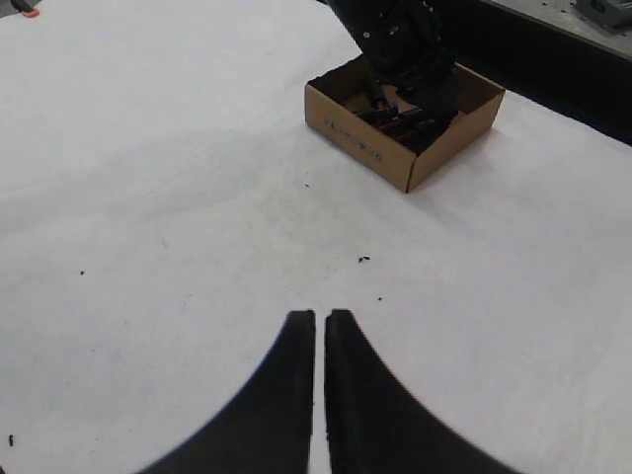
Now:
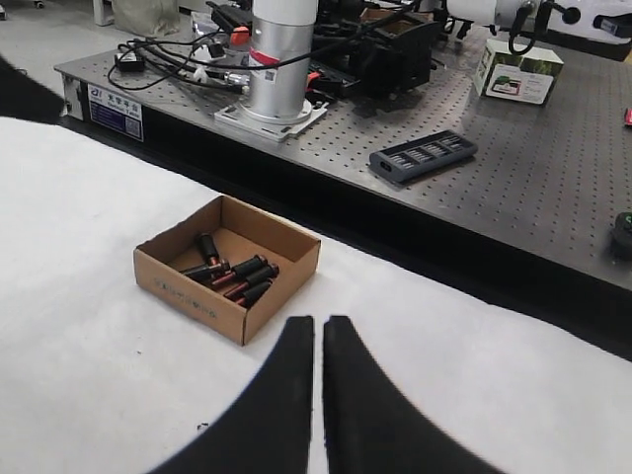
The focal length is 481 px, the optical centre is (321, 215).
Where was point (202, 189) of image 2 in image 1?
hidden
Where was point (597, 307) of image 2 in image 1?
out of view
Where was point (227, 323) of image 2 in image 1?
[393, 168]
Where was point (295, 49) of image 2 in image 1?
out of view
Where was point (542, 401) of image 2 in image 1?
out of view
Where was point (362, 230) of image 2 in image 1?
[553, 86]
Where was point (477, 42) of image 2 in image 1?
out of view
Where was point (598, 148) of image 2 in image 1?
out of view
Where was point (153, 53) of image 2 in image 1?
out of view
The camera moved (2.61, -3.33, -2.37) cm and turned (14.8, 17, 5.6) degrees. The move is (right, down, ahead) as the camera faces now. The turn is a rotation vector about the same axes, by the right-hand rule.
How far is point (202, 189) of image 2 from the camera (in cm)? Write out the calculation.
Match in image 1: hidden, so can't triangulate
Depth ≈ 71.0 cm
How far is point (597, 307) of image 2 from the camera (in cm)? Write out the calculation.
Match in image 1: out of view, so can't triangulate
Depth ≈ 61.8 cm
